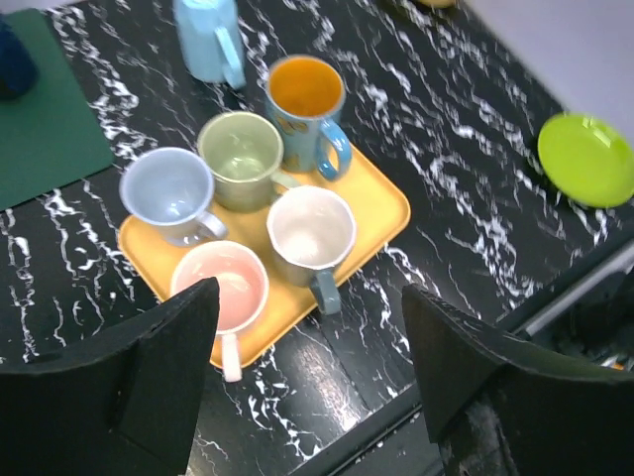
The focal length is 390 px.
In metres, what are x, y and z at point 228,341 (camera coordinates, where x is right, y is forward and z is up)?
(-0.080, 0.343, -0.089)

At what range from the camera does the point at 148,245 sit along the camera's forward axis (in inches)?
17.59

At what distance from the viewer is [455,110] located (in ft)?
1.885

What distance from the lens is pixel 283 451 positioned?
39.1cm

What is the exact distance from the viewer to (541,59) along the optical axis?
2.065ft

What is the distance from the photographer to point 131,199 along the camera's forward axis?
1.217ft

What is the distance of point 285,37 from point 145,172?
1.117ft

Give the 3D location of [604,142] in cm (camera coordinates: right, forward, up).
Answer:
(42.4, 56.5, 14.7)

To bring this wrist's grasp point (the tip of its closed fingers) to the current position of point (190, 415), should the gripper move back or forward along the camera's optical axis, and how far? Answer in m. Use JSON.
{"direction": "back", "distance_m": 0.035}

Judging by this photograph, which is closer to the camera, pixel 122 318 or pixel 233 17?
pixel 122 318

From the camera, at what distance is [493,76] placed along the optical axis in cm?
60.8

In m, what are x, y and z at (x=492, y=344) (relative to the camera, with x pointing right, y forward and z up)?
(0.039, 0.086, -0.023)

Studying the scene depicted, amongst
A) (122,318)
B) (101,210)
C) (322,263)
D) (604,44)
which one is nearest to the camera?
(322,263)

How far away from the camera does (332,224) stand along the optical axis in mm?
373

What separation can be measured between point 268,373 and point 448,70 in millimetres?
518

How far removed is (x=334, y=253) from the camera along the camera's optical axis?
36.2 cm

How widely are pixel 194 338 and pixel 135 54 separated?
22.40 inches

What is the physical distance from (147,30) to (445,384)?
0.645m

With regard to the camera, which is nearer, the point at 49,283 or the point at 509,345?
the point at 509,345

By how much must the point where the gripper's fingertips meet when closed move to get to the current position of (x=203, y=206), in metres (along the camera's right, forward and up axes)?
(-0.109, 0.222, 0.053)

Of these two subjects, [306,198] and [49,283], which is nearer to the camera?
[306,198]

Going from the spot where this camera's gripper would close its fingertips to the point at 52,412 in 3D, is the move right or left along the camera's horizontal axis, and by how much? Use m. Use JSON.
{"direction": "left", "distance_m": 0.035}

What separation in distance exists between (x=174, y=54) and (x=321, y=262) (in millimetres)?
407

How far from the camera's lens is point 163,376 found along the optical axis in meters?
0.092

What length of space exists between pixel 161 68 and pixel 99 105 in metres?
0.100

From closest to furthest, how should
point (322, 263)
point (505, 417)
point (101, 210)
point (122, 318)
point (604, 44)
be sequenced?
1. point (505, 417)
2. point (322, 263)
3. point (122, 318)
4. point (101, 210)
5. point (604, 44)

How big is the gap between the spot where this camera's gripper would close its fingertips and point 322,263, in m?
0.211
